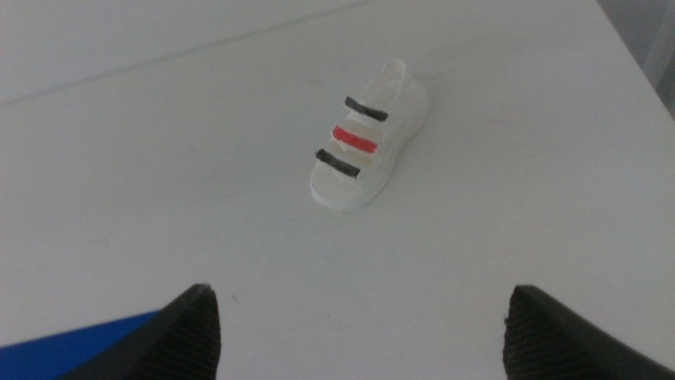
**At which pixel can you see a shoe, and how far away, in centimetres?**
x=369, y=135, 34.8 cm

